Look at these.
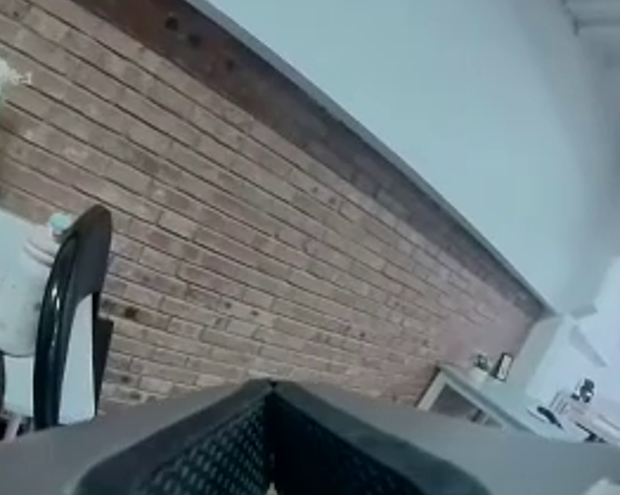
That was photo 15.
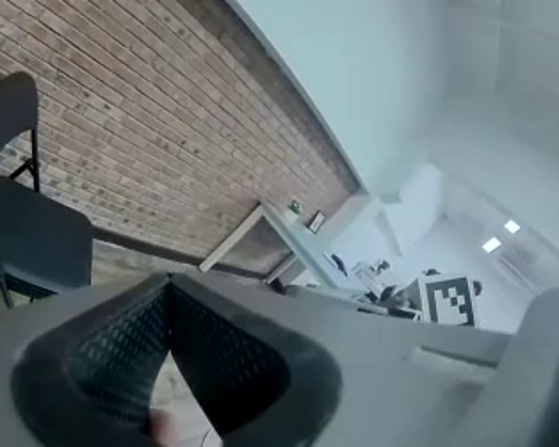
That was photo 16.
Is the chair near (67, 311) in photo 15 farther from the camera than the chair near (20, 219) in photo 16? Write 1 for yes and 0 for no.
0

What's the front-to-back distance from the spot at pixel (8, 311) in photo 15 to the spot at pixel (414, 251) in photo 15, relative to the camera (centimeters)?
119.6

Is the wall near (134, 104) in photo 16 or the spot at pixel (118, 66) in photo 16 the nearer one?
spot at pixel (118, 66) in photo 16

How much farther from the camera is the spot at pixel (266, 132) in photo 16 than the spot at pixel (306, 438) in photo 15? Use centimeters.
151.1

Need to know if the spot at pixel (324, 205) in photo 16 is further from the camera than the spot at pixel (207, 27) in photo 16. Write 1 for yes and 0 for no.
1

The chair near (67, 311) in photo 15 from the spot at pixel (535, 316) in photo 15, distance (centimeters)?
325.9

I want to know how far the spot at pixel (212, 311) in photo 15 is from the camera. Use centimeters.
110.7

